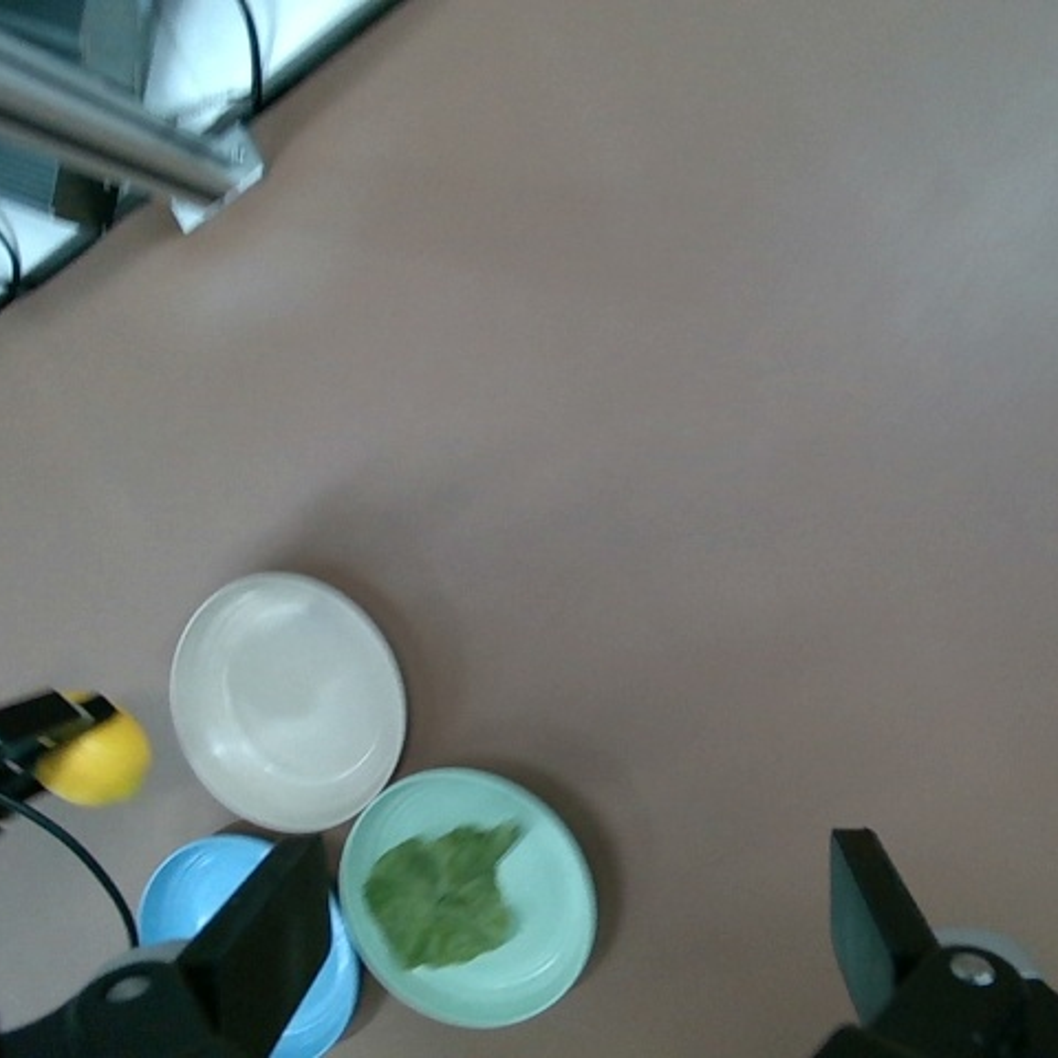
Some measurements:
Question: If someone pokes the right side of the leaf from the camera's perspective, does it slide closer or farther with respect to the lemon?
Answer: Closer.

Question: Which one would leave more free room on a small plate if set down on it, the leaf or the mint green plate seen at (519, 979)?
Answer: The leaf.

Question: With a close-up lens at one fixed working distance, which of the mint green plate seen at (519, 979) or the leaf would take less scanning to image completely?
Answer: The leaf.

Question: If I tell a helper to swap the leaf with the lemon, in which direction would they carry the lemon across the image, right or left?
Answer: Right.

